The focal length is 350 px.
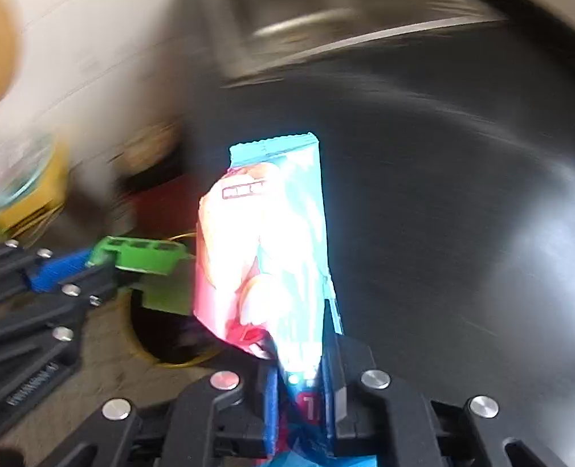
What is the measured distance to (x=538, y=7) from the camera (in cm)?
33.7

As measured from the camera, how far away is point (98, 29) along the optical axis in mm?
805

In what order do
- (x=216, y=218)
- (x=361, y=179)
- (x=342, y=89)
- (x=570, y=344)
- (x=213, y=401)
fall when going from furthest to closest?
(x=342, y=89), (x=361, y=179), (x=570, y=344), (x=216, y=218), (x=213, y=401)

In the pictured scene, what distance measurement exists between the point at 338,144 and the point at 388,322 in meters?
0.155

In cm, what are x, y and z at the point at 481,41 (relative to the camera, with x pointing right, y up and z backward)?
(24.2, 24.3, -34.4)

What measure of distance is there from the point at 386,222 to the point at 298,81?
0.191 meters

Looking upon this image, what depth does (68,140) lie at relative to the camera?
1.075m

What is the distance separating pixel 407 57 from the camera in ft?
1.120

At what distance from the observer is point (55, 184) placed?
97.8 centimetres

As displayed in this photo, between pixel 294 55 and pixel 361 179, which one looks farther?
pixel 294 55

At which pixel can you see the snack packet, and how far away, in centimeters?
[269,242], 9.3 centimeters

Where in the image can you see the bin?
[178,351]

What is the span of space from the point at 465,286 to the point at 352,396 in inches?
6.67

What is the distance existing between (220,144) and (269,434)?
0.940ft

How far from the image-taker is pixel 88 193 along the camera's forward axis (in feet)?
3.870

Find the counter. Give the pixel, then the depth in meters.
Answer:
[526,254], 0.209 meters

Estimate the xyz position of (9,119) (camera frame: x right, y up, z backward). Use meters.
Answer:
(-0.985, 0.403, -0.901)

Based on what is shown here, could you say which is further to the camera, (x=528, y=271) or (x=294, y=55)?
(x=294, y=55)

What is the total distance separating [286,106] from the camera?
0.325m

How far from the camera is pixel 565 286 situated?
19.0 centimetres

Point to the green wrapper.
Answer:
[144, 257]
